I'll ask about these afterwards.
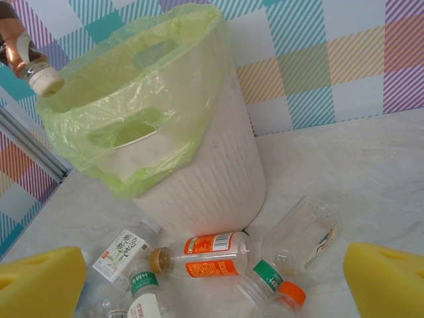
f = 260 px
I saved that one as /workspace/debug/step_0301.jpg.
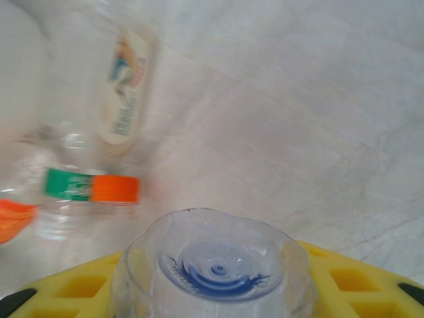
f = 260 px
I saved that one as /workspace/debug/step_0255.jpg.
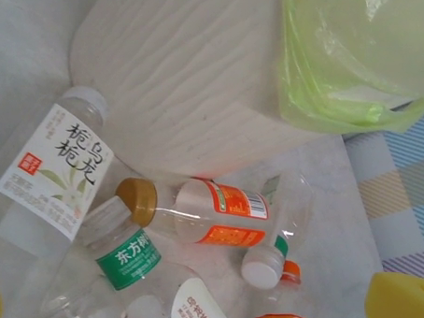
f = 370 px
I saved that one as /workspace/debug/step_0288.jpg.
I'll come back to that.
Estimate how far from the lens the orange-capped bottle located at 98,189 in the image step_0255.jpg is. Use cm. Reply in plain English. Estimated at 16.5 cm.
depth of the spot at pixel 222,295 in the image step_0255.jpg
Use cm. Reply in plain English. Its depth is about 6.5 cm.
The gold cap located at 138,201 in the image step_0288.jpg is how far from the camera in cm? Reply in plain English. It's 28.1 cm away.
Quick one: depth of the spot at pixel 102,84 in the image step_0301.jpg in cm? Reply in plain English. It's roughly 44.3 cm from the lens.
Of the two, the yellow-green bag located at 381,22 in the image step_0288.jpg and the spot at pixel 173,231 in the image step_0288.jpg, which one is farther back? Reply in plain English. The spot at pixel 173,231 in the image step_0288.jpg is further away.
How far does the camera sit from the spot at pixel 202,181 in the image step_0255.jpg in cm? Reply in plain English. The spot at pixel 202,181 in the image step_0255.jpg sits about 17.9 cm away.
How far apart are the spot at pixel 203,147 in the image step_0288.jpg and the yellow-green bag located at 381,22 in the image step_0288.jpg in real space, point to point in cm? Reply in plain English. Just about 15.8 cm.
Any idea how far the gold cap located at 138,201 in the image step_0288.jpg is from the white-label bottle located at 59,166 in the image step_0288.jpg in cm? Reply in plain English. Roughly 7.3 cm.
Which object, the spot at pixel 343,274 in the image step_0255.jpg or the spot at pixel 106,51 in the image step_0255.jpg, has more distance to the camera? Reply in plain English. That's the spot at pixel 106,51 in the image step_0255.jpg.
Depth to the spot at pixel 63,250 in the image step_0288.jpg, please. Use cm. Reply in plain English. The depth is 21.8 cm.
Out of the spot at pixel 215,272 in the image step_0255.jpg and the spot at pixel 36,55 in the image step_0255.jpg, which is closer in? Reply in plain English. I'd say the spot at pixel 215,272 in the image step_0255.jpg.
